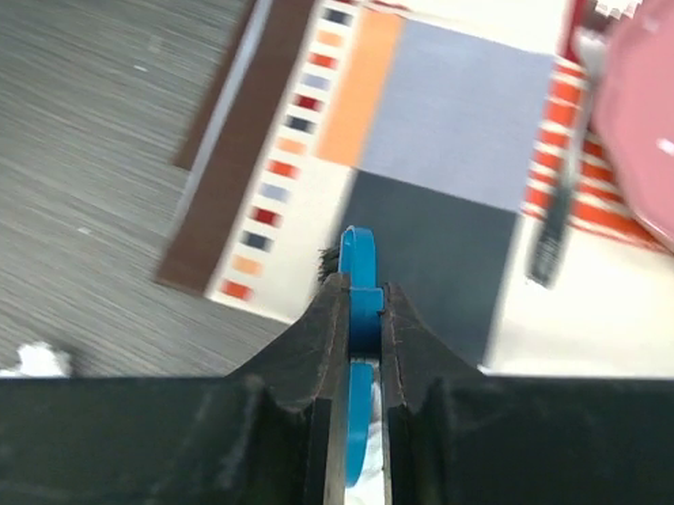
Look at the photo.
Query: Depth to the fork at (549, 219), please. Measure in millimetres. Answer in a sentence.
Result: Relative to the camera, the fork at (549, 219) sits at a depth of 266 millimetres.
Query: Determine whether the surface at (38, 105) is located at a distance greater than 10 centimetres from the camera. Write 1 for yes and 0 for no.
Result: 1
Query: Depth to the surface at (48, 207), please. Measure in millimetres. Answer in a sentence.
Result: The surface at (48, 207) sits 303 millimetres from the camera.
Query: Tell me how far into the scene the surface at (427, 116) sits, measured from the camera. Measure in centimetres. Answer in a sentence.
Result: From the lens, the surface at (427, 116) is about 28.8 centimetres away.
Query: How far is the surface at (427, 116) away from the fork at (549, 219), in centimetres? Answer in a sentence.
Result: The straight-line distance between the surface at (427, 116) and the fork at (549, 219) is 8.6 centimetres.
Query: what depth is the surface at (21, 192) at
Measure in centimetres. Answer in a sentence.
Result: The distance from the camera to the surface at (21, 192) is 30.7 centimetres.
